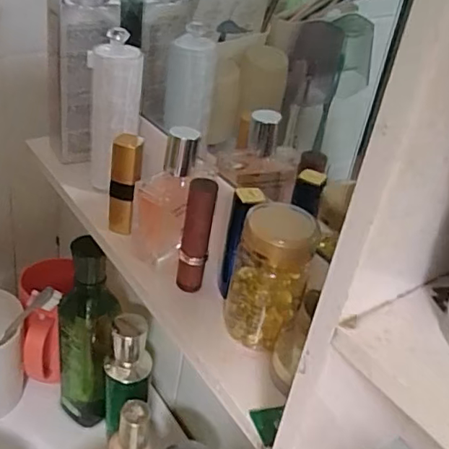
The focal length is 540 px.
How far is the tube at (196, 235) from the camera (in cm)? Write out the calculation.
Endpoints: (205, 177), (187, 292)
True size: about 7.8 cm
Apparent size = sqrt((205 - 187)^2 + (292 - 177)^2) = 116 px
Depth = focal length * true size / apparent size = 540 * 7.8 / 116 = 36.3 cm
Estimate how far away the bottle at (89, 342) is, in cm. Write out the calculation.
Endpoints: (98, 246), (73, 419)
True size: about 17.5 cm
Apparent size = sqrt((98 - 73)^2 + (419 - 246)^2) = 175 px
Depth = focal length * true size / apparent size = 540 * 17.5 / 175 = 54.0 cm
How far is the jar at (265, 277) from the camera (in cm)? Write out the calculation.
Endpoints: (289, 204), (248, 348)
True size: about 9.2 cm
Apparent size = sqrt((289 - 248)^2 + (348 - 204)^2) = 150 px
Depth = focal length * true size / apparent size = 540 * 9.2 / 150 = 33.1 cm
